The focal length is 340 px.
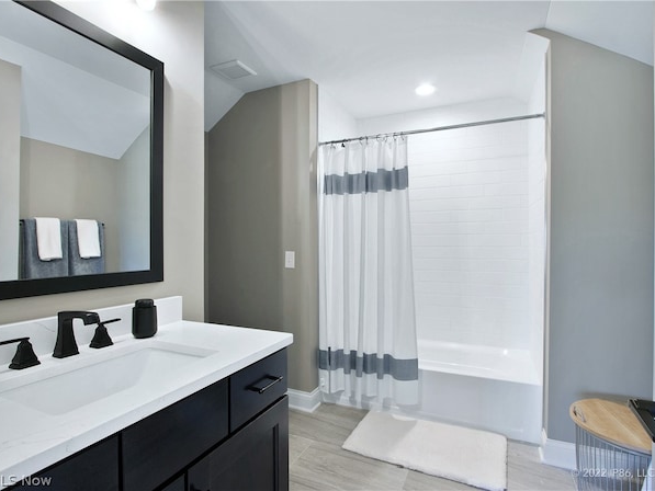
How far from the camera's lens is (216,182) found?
2.90 m

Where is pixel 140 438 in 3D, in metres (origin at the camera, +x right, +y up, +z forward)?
(-0.40, -0.42, 0.75)

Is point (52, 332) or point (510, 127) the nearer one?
point (52, 332)

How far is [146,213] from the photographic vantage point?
1407 mm

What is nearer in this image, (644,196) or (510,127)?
(644,196)

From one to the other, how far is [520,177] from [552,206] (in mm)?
1102

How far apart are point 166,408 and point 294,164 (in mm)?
2006

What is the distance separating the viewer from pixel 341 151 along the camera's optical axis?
251 centimetres

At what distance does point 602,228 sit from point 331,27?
184cm

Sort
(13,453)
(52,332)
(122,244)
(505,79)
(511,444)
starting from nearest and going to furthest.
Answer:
(13,453) < (52,332) < (122,244) < (511,444) < (505,79)

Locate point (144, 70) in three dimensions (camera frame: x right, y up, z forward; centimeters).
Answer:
(-75, 72, 141)

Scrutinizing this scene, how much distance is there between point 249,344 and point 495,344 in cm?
250

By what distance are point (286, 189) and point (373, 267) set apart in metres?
0.88

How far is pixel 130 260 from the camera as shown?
1.35m

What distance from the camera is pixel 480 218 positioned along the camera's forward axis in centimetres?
295

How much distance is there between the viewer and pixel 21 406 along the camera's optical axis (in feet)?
2.54

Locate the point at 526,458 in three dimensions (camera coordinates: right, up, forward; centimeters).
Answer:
(115, -124, 193)

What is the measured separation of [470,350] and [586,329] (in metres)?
1.25

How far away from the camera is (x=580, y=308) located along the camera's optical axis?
179 centimetres

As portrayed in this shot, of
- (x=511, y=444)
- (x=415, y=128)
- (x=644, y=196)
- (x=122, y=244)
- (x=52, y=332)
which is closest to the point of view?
(x=52, y=332)

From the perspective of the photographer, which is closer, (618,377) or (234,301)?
(618,377)

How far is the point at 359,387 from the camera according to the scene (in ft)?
8.09

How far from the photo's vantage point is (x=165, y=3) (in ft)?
4.94
